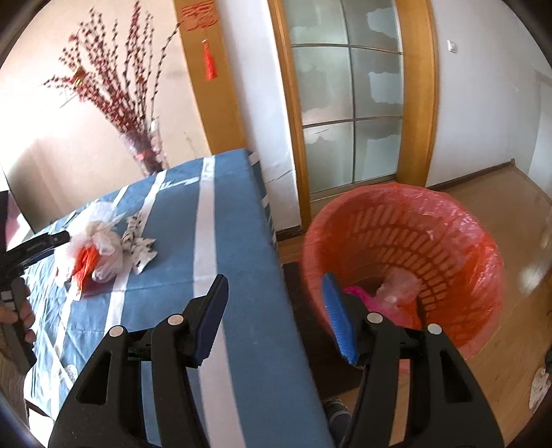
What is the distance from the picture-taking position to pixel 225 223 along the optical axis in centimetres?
28.9

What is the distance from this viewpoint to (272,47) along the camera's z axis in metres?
0.640

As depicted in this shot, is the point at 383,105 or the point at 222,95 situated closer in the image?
the point at 222,95

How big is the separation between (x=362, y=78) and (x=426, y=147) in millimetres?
634

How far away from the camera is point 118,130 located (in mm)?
432

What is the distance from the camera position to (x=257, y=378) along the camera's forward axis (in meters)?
0.136

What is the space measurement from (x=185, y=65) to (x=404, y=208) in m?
0.876

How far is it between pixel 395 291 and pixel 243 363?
32.3 cm

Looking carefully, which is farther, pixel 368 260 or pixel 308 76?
pixel 308 76

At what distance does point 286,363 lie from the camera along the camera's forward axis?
144mm

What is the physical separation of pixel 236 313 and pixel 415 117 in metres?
1.598

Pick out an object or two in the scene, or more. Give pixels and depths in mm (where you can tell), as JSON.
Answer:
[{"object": "orange bin", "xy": [448, 241], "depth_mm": 270}, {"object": "patterned paper scrap", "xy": [139, 246], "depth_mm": 263}, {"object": "glass door", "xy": [348, 114]}]

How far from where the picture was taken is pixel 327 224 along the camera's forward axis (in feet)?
0.890

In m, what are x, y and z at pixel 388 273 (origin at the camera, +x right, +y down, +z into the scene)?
(0.246, 0.106, 0.407)

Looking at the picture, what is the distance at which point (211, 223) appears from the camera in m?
0.294

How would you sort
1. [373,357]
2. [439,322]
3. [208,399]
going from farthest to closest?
[439,322], [208,399], [373,357]

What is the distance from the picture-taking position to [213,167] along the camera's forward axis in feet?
1.470

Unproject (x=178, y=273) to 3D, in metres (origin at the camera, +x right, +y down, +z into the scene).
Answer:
(-0.115, 0.058, 0.232)
